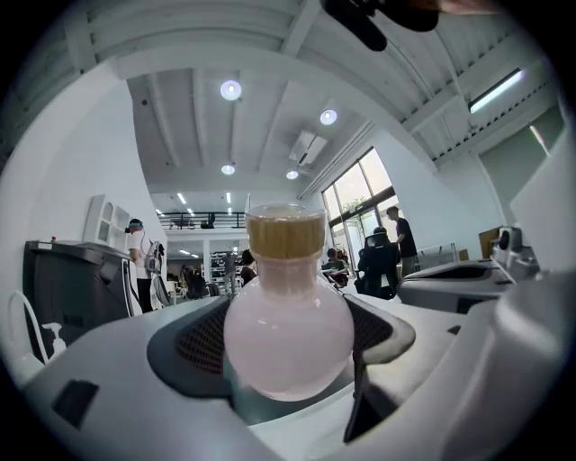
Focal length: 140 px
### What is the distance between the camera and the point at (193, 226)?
5.60 metres

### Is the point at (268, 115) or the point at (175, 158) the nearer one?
the point at (268, 115)

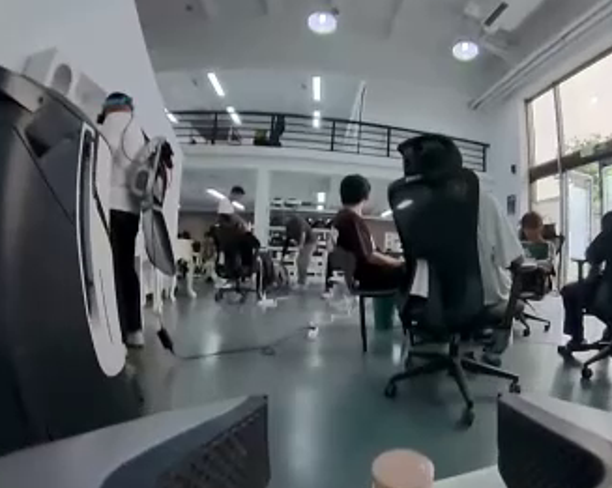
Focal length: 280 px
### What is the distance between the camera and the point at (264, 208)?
6.04 metres

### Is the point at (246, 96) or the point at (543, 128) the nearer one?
the point at (543, 128)

